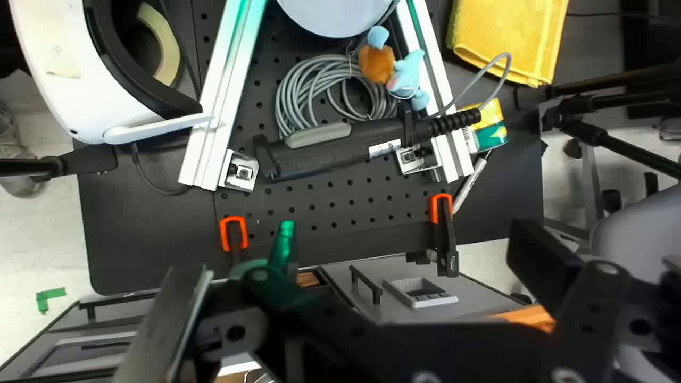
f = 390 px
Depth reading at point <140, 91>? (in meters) 0.388
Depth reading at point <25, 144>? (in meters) 1.015
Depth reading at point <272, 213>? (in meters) 0.543
